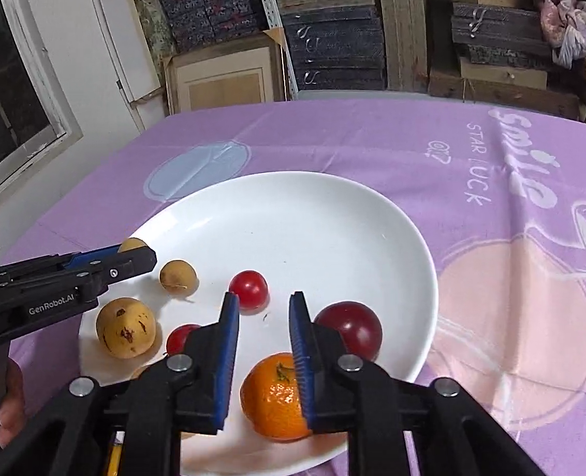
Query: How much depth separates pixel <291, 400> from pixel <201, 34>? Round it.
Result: approximately 113 cm
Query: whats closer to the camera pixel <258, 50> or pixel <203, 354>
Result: pixel <203, 354>
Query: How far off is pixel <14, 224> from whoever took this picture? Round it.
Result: approximately 90 cm
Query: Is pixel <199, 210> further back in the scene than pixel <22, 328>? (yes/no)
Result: yes
